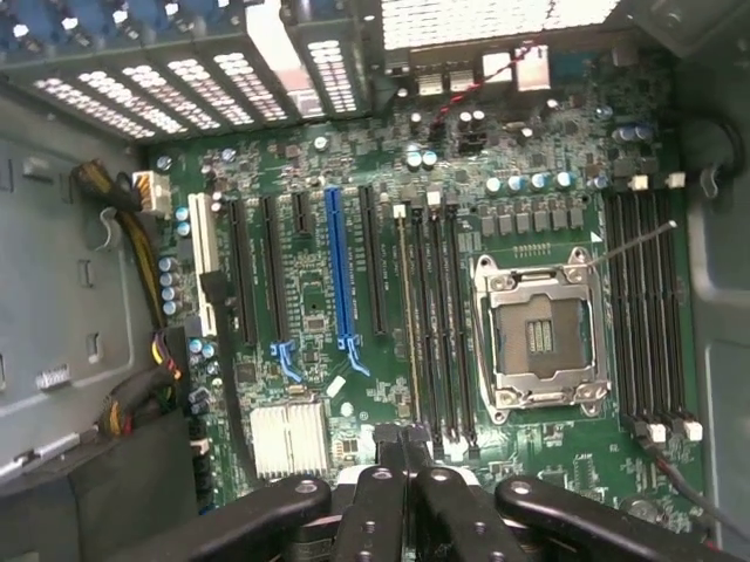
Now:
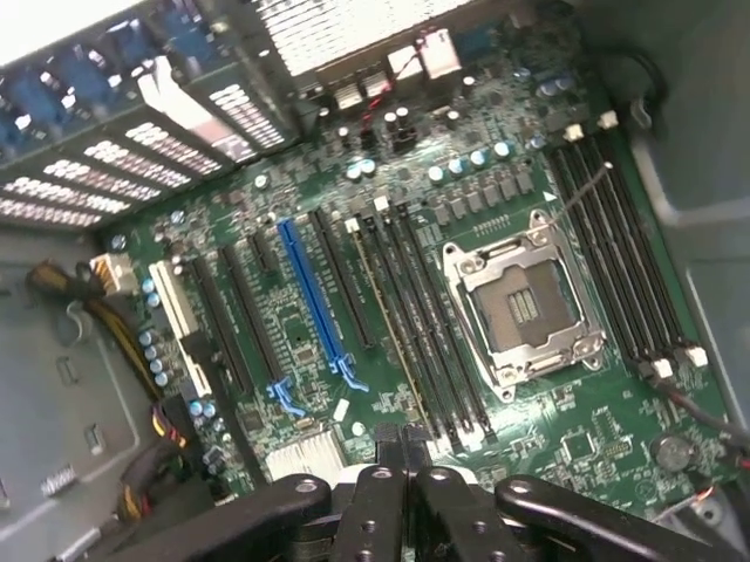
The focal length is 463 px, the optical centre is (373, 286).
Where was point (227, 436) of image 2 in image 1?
[218, 381]
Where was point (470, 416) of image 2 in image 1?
[458, 427]
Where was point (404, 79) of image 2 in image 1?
[492, 83]
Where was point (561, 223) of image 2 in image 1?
[600, 266]
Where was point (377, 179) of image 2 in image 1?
[434, 174]
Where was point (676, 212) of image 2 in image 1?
[714, 288]
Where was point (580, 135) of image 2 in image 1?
[645, 187]
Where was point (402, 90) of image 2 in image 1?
[485, 94]
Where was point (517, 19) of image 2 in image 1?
[617, 56]
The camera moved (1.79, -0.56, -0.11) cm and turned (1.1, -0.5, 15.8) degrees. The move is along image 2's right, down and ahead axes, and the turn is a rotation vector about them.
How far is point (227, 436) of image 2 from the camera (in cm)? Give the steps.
Match in image 1: (218, 381)
Lens distortion: small
Without the rotation = (218, 381) rotated by (-1.1, 0.5, -15.8) degrees = (255, 428)
Shift in x = 255 - 227 = 28 px
Pixels from centre = 255 - 373 = -118 px
Depth = (focal length * move right - pixels from centre * move ahead) / shift = (463 * 1.79 - (-118) * (-0.11)) / 28 = (828.77 - 12.98) / 28 = 815.79 / 28 = 29.1 cm
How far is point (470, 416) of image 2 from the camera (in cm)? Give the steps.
Match in image 1: (458, 427)
Lens distortion: small
Without the rotation = (458, 427) rotated by (-1.1, 0.5, -15.8) degrees = (499, 408)
Shift in x = 499 - 470 = 29 px
Pixels from centre = 499 - 373 = 126 px
Depth = (focal length * move right - pixels from centre * move ahead) / shift = (463 * 1.79 - 126 * (-0.11)) / 29 = (828.77 - (-13.86)) / 29 = 842.63 / 29 = 29.1 cm
